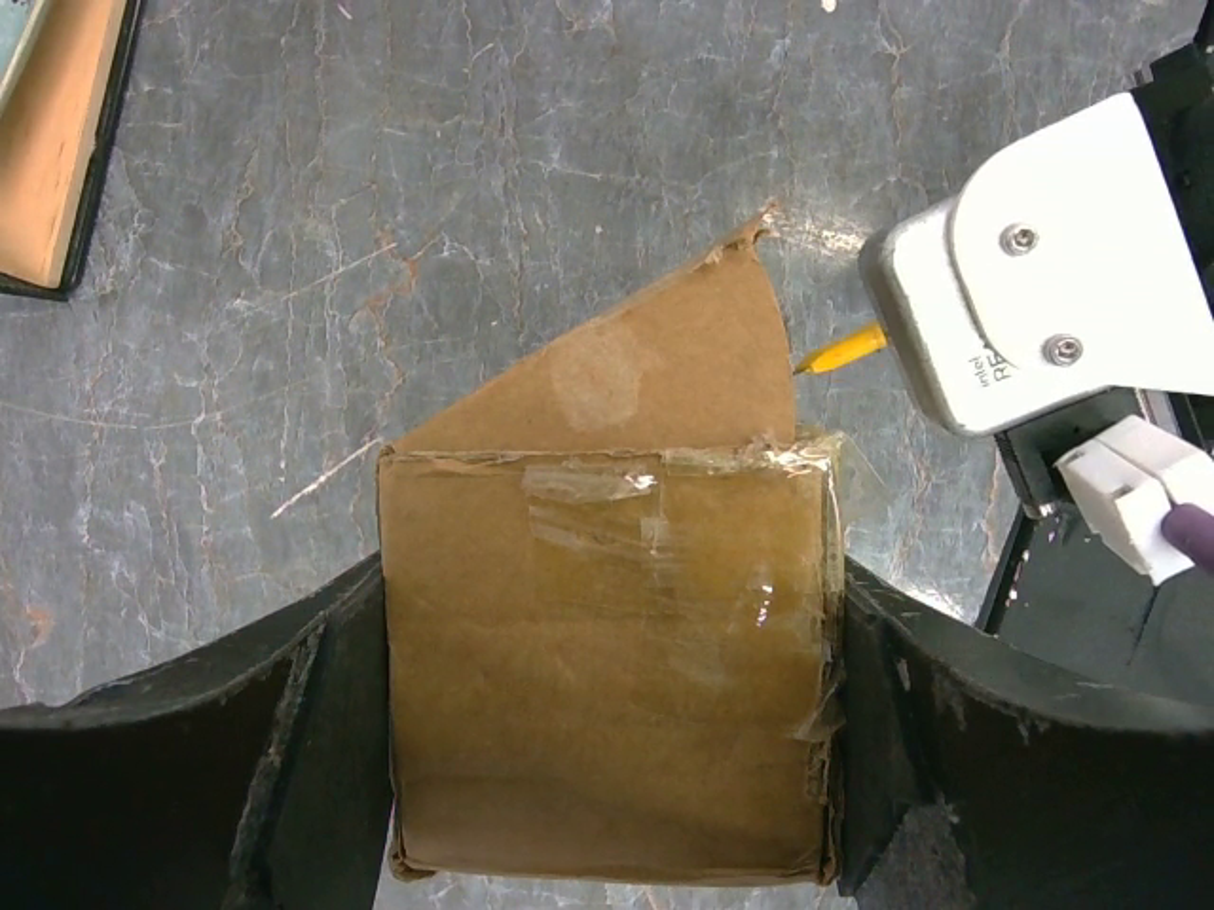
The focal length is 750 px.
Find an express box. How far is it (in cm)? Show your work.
Location: (607, 647)
Edges: (384, 572), (842, 552)
Span in pixels = √((842 − 384)² + (572 − 552)²) = 458 px
Real span ≈ 6.9 cm
Depth = focal length × real span ÷ span in pixels = 750 × 6.9 ÷ 458 = 11.3 cm
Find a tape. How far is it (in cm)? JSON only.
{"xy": [607, 484], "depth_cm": 10.8}
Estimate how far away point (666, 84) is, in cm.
32.3
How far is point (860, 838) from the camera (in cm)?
10.2
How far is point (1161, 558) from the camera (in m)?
0.112
